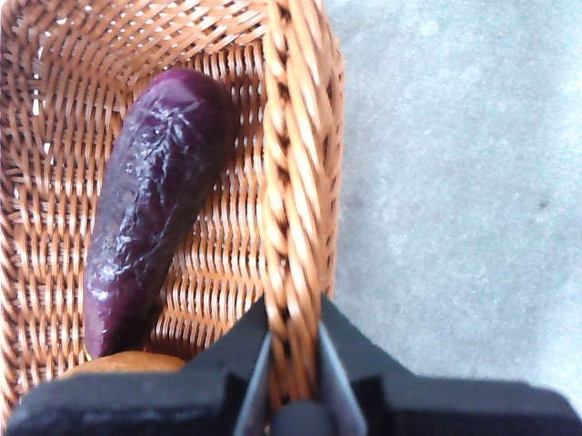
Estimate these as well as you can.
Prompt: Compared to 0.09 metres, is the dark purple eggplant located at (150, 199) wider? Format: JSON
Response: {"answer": false}

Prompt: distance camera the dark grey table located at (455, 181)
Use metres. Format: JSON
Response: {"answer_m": 0.225}

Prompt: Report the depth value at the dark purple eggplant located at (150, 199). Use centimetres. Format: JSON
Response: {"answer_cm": 18.3}

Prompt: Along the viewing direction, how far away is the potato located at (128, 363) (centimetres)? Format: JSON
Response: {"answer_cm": 19.0}

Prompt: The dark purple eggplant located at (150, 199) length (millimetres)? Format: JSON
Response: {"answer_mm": 148}

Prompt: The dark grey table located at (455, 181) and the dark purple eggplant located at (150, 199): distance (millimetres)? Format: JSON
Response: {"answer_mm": 158}

